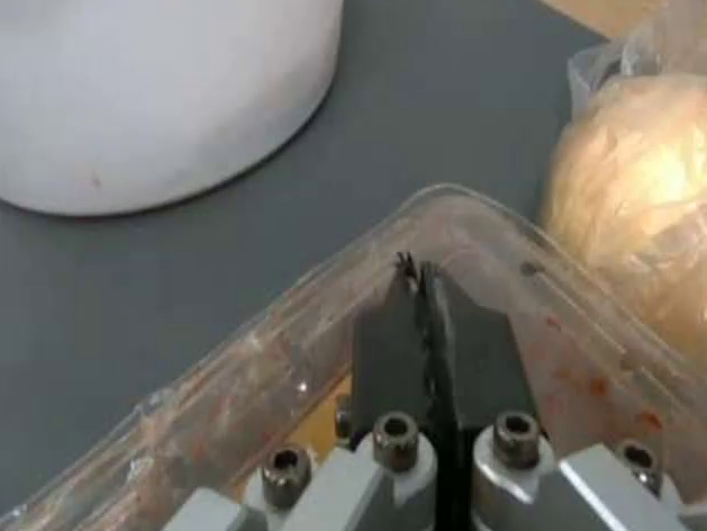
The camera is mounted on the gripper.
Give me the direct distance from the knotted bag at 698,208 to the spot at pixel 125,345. The distance is about 17.5 centimetres.
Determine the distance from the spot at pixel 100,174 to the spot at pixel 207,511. I get 16.1 centimetres.
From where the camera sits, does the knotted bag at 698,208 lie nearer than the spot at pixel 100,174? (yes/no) yes
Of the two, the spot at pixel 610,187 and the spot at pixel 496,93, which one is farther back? My answer is the spot at pixel 496,93.
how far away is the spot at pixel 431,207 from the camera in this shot I'd estimate 20.5 centimetres.
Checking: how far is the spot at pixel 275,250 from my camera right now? Looks like 20.6 centimetres.
